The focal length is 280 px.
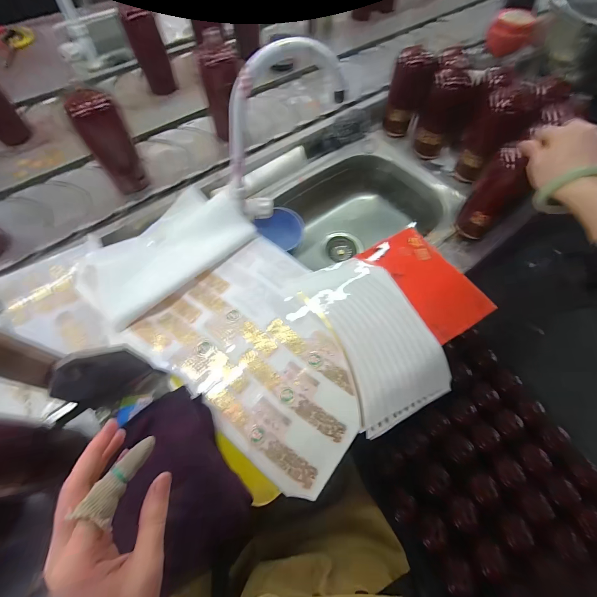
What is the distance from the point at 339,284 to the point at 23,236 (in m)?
0.611

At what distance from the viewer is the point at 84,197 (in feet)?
1.919

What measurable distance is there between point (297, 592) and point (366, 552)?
4.52 inches

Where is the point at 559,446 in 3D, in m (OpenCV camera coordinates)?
(0.767, 0.436, 0.829)

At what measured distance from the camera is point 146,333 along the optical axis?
45.1 cm

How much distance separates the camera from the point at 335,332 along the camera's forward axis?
0.463 metres

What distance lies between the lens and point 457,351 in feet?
2.968

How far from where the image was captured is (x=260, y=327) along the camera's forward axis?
0.466 meters

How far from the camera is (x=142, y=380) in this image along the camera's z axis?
428 millimetres

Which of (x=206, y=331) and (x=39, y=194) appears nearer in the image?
(x=206, y=331)

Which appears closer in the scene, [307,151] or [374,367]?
[374,367]

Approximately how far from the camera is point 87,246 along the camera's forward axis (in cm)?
50.2

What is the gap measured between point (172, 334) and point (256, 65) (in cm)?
40.5

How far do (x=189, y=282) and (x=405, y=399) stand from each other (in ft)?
1.340

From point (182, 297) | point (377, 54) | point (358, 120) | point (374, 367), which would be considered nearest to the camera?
point (374, 367)

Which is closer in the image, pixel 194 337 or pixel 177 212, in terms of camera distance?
pixel 194 337

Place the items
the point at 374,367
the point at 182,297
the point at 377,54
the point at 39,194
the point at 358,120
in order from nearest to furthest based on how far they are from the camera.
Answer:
1. the point at 374,367
2. the point at 182,297
3. the point at 39,194
4. the point at 358,120
5. the point at 377,54

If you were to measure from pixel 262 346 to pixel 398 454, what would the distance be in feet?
1.881

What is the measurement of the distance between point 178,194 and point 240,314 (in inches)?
11.98

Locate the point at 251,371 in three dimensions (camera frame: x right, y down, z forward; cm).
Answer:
(-7.4, 11.3, 43.9)

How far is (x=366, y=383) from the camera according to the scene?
0.423 meters

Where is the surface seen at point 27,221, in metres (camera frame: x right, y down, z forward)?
(-0.526, -0.150, 0.547)

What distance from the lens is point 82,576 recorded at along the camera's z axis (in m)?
0.196
